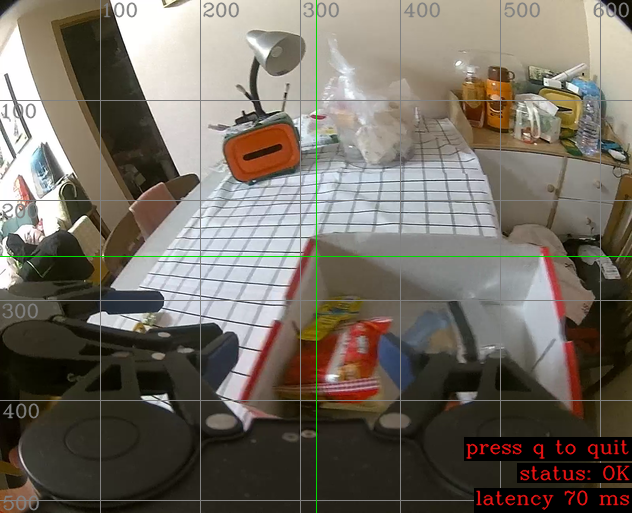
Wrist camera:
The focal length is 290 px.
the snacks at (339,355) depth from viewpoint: 26cm.
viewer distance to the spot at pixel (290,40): 61cm.
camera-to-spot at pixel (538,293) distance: 26cm.
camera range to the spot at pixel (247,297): 46cm.
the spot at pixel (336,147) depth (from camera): 80cm.
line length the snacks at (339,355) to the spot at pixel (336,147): 69cm.
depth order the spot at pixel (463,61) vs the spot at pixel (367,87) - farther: The spot at pixel (463,61).
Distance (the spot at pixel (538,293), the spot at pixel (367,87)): 50cm.
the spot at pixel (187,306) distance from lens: 48cm.
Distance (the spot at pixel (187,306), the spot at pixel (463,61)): 101cm.
